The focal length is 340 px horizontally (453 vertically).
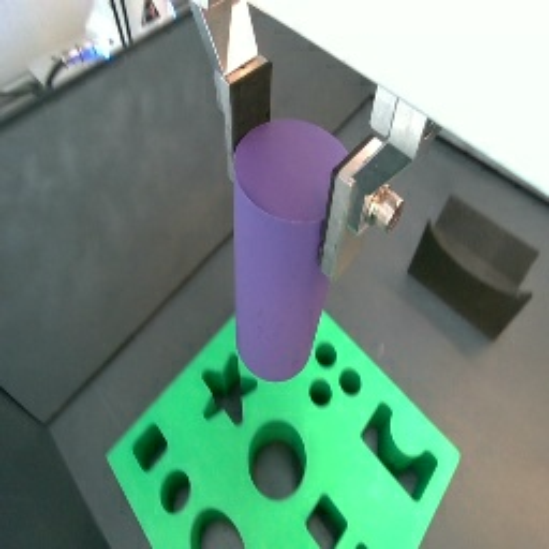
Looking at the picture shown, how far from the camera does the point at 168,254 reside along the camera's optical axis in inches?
16.93

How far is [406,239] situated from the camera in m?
0.478

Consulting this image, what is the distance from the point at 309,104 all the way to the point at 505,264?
1.088 feet

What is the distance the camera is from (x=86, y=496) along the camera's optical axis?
0.335m

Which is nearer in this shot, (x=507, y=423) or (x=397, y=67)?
(x=397, y=67)

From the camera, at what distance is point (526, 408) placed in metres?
0.368

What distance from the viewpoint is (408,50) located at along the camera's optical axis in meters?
0.068

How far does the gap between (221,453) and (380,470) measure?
0.466 feet

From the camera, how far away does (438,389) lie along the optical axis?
37.9cm

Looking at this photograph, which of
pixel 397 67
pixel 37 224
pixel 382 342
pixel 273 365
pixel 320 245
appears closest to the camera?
pixel 397 67

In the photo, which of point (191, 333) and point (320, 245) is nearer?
point (320, 245)

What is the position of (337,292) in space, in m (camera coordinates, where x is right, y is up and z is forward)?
(0.091, -0.015, 0.439)

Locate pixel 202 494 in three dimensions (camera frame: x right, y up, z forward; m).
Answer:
(-0.057, -0.141, 0.289)

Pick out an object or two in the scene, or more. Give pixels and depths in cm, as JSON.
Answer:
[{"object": "green board", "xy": [408, 507], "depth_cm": 28.3}]

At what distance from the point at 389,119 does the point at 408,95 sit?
0.031 m

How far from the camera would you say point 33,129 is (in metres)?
0.348

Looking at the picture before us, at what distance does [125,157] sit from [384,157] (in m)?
0.370

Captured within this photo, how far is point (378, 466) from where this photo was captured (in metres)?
0.298
